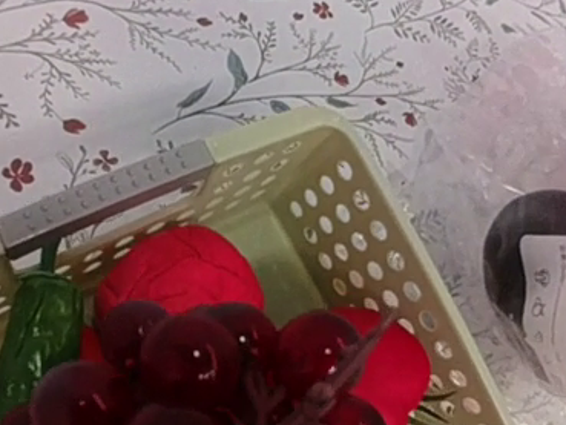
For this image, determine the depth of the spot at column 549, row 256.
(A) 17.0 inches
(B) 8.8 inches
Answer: B
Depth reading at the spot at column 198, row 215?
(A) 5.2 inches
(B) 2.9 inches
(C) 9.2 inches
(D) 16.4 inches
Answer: C
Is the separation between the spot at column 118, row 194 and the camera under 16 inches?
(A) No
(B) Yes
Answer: B
